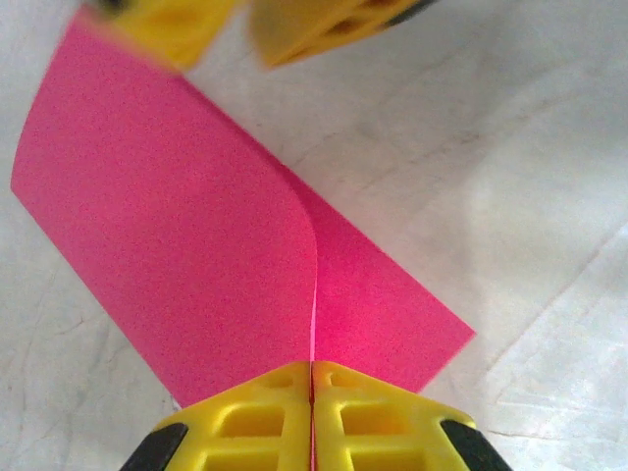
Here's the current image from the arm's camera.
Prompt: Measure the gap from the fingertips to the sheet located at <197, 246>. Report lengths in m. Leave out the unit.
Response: 0.082

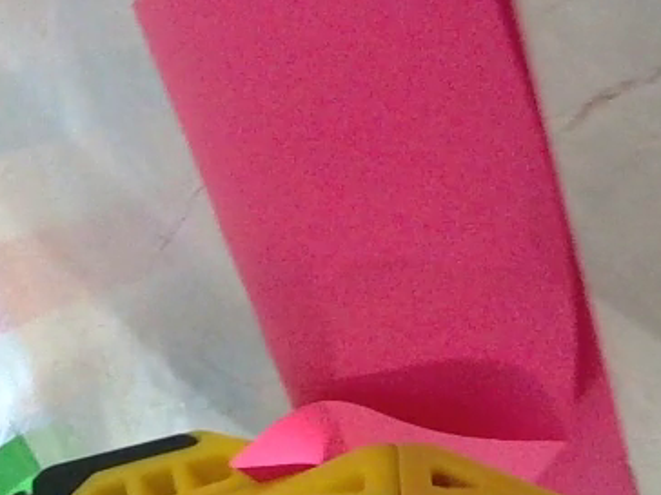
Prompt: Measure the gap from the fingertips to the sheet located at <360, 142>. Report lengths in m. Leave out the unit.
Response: 0.063

